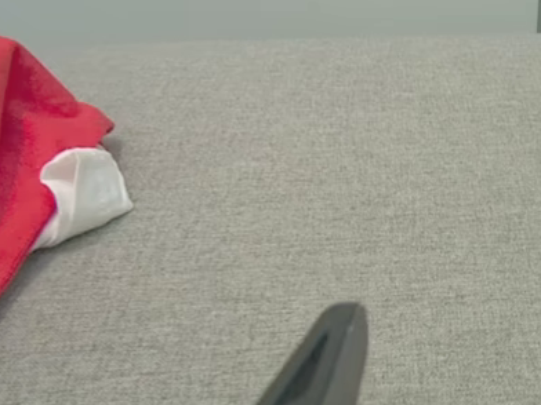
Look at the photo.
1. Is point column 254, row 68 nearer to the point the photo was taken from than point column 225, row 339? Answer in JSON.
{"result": false}
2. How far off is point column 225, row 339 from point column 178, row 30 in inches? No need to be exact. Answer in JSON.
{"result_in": 23}
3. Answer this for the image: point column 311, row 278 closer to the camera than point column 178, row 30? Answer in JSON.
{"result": true}
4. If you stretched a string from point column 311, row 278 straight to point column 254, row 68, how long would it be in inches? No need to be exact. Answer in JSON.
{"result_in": 7}
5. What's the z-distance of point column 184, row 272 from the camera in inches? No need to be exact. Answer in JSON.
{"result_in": 10}
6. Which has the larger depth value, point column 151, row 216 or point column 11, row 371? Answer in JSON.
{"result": "point column 151, row 216"}
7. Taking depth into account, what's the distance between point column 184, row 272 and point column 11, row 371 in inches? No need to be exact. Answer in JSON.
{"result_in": 2}
